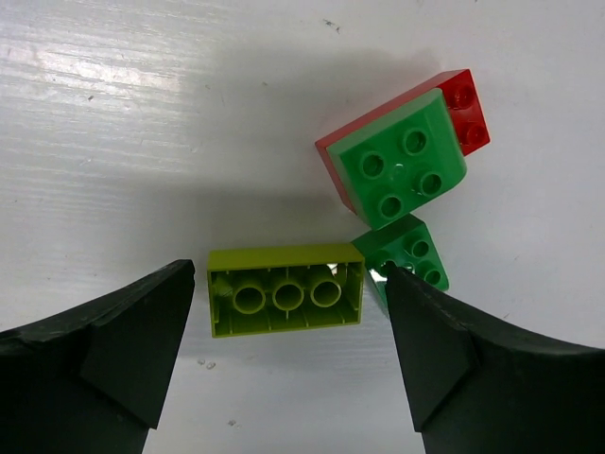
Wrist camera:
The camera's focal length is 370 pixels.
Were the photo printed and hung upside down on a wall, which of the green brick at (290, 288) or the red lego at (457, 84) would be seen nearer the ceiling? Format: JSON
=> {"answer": "the green brick"}
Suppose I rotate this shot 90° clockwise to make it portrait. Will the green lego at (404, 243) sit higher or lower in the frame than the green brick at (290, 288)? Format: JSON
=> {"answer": "lower"}
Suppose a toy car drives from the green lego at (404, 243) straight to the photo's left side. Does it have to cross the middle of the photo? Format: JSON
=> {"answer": "yes"}
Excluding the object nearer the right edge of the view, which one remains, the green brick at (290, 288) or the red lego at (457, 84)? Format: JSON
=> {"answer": "the green brick"}
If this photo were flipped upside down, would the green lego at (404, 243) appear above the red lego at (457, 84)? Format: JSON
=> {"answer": "yes"}
